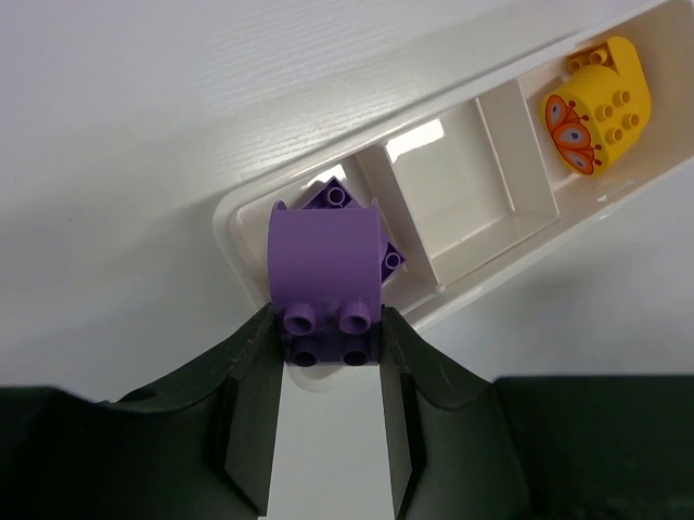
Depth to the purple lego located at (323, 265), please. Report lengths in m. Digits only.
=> 0.127
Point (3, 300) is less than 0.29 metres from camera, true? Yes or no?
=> Yes
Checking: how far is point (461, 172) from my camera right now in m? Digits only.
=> 0.266
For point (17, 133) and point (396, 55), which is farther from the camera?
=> point (396, 55)
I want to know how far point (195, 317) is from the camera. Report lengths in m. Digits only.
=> 0.227
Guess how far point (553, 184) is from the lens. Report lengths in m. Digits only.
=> 0.294
